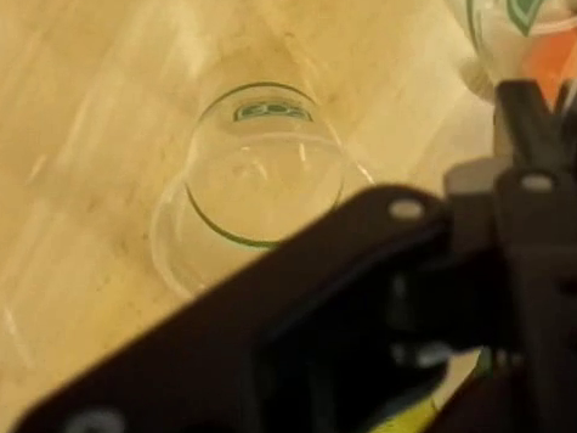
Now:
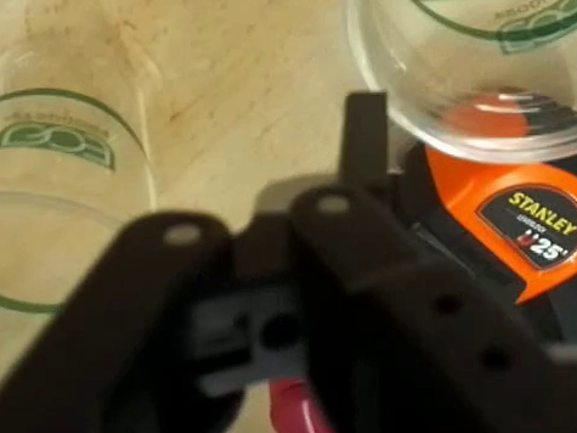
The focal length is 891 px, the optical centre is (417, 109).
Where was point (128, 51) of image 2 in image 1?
[293, 54]
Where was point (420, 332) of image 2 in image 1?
on the gripper
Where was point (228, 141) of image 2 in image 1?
[376, 107]
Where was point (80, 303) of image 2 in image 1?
on the gripper
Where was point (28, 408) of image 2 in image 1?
on the gripper
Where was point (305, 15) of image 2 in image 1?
out of view
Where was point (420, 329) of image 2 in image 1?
on the gripper
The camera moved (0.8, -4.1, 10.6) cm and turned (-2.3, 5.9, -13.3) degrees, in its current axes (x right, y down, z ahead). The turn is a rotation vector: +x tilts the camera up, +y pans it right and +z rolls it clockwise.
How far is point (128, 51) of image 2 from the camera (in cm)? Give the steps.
Match in image 1: (293, 54)
Lens distortion: small
With the camera's turn undone = (293, 54) rotated by (2.3, -5.9, 13.3) degrees = (219, -22)
Parallax in x = 219 - 128 = 91 px
Pixels from centre = 219 - 417 = -198 px
Depth = (focal length * move right - pixels from centre * move ahead) / parallax = (891 * 0.8 - (-198) * 10.6) / 91 = (712.8 - (-2098.8)) / 91 = 2811.6 / 91 = 30.9 cm
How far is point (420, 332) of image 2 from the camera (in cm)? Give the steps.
Match in image 1: it moves with the camera, so can't triangulate
Estimated depth ≈ 8.8 cm
